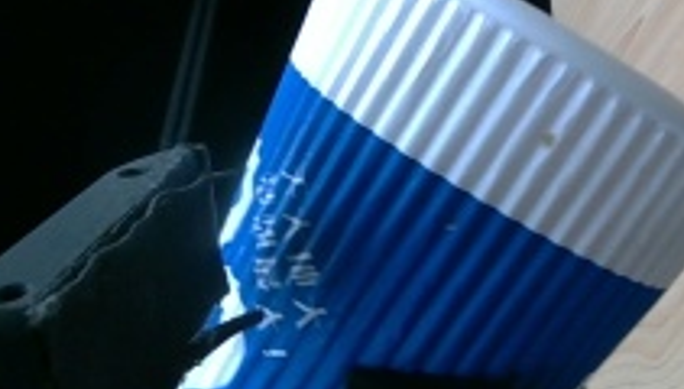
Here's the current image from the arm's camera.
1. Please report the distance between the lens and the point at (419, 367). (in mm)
97
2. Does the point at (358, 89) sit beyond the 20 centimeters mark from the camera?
No
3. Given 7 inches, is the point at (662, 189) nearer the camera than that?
Yes
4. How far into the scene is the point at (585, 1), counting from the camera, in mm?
470
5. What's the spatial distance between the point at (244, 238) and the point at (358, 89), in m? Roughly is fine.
0.03
